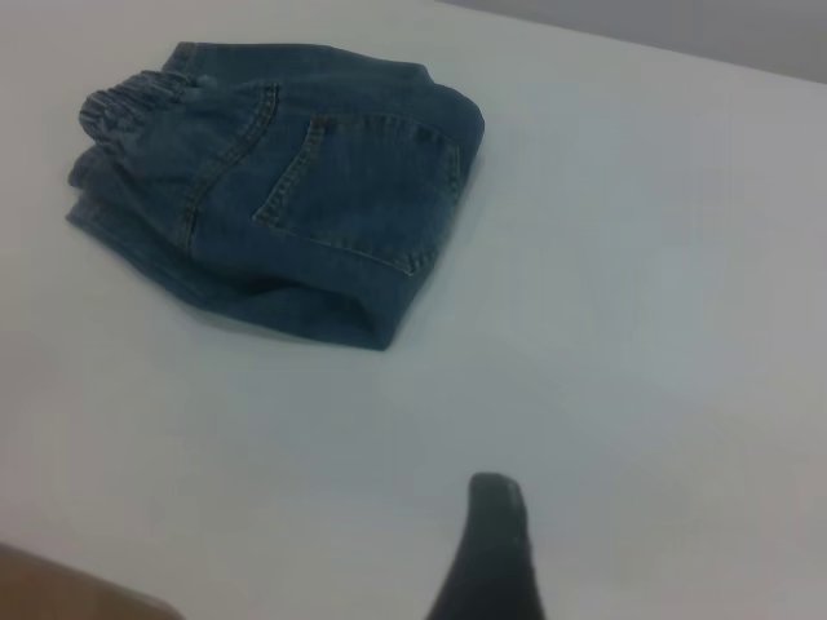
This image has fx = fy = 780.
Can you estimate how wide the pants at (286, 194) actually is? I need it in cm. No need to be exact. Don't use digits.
twenty-five centimetres
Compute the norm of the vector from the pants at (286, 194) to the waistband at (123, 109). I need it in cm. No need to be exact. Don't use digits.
twelve centimetres
